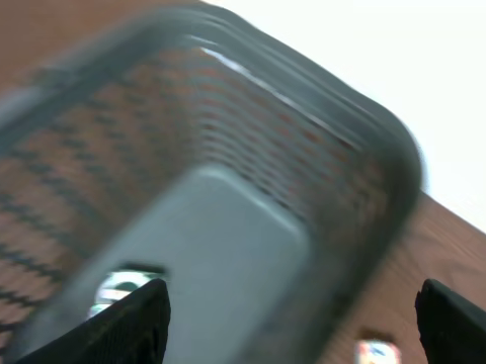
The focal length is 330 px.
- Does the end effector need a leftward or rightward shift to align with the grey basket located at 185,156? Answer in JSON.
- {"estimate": "left"}
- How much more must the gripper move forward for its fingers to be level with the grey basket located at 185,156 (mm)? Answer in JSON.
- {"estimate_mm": 365}
